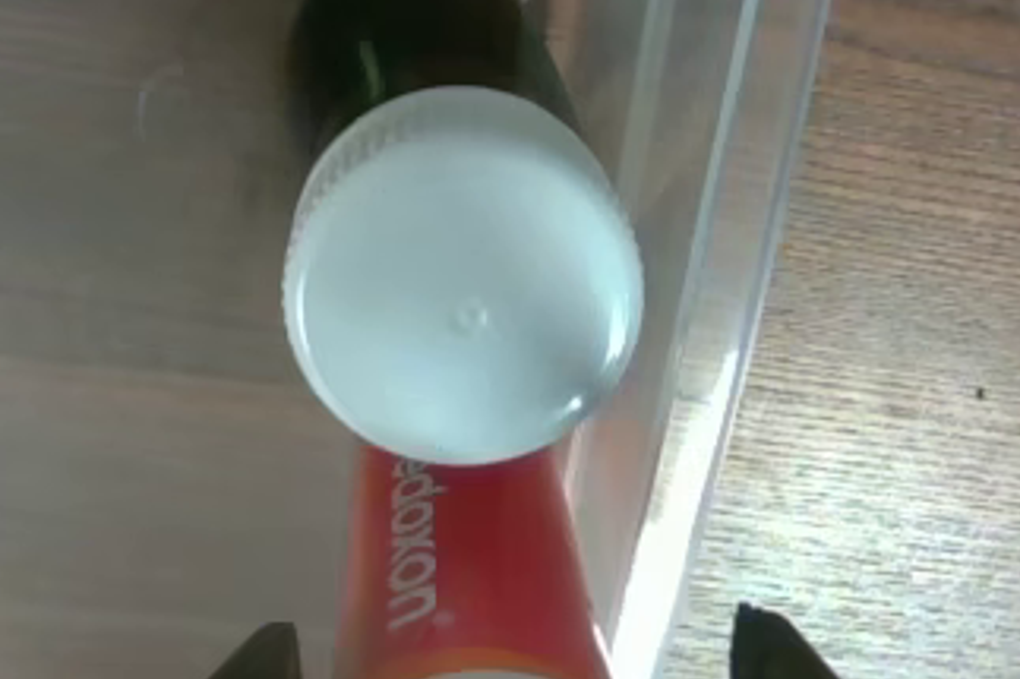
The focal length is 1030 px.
Would you mind estimating how wide the white cap @ 462,273 is in meters? Leave out the unit.

0.028

Estimate how far from the lens the white cap @ 462,273 is. In meters, please. Leave out the unit.

0.080

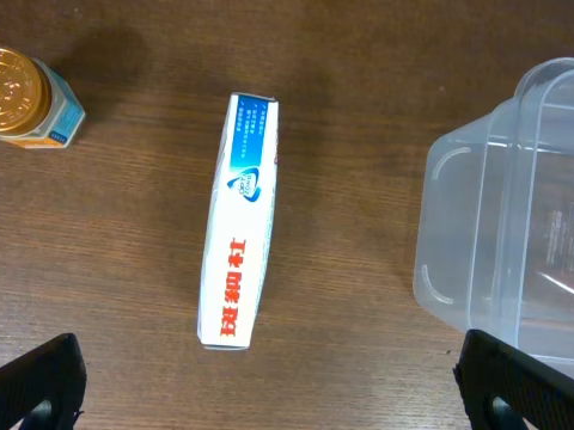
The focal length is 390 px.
Would you mind estimating how wide the box @ 240,219 is in meters? Leave out the unit.

0.031

Estimate how far from the lens the box @ 240,219 is. In meters, please. Leave out the unit.

0.187

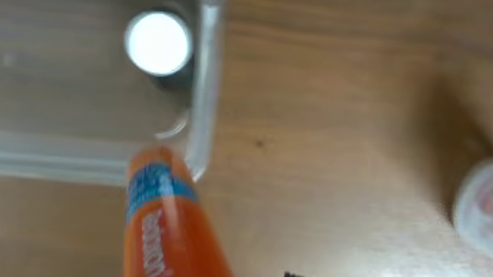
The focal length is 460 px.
Estimate how far from the lens the white cap @ 159,39 is. In meters, please. Leave out the unit.

0.230

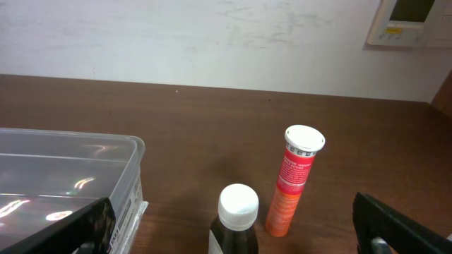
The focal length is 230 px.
Estimate how far from the lens the dark bottle is. In meters, please. Leave out the unit.

0.167

